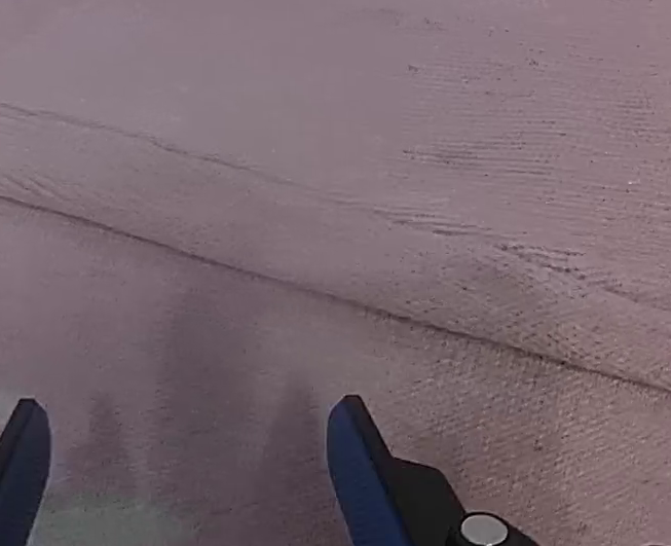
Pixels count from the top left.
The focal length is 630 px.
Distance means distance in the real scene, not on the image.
How far are point (470, 66) and point (470, 131) from each other? -> About 2 centimeters, straight-line.
Any idea how far point (297, 465) is from point (11, 190)? -> Best guess: 11 centimeters.
Where along the depth axis is point (11, 190), counting from the camera? -> It's 17 centimeters away.
Does the gap between the lens and point (188, 297) exceed 40 centimeters? Return a boolean. -> false
how far away is point (297, 465) from the camera in this shot -> Point (297, 465) sits about 14 centimeters away.
What depth would a depth sensor at the camera report for point (519, 106)? -> 15 centimeters or so.
